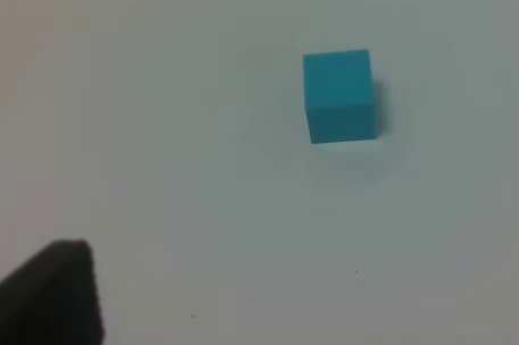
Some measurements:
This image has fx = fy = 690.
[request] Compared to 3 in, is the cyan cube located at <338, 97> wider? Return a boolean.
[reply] False
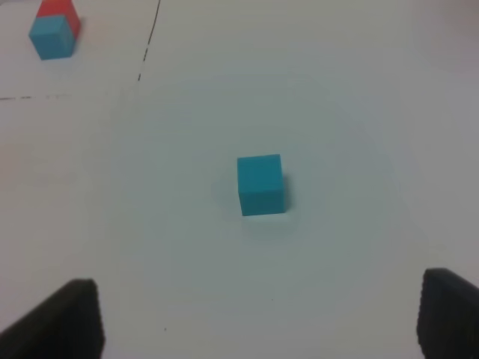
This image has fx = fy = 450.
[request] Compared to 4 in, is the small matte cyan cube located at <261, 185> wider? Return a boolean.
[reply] False
